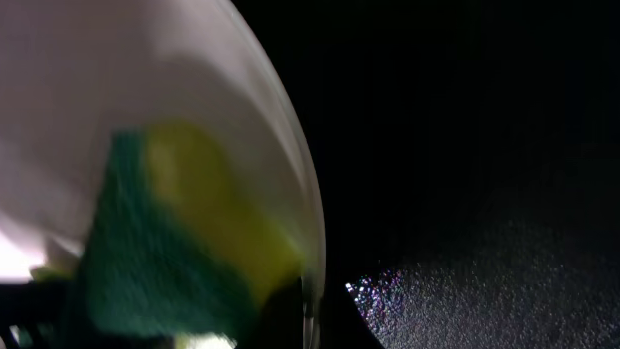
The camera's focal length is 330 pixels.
[INFO] camera depth of point (201, 126): 96 mm
[INFO] point (186, 158) observed depth: 97 mm
[INFO] sensor-to-point (26, 115) distance: 104 mm
[INFO] point-to-point distance point (119, 141)–point (507, 209): 115 mm
[INFO] direct distance point (51, 32)–point (201, 126): 52 mm
[INFO] point (51, 32) depth value: 94 mm
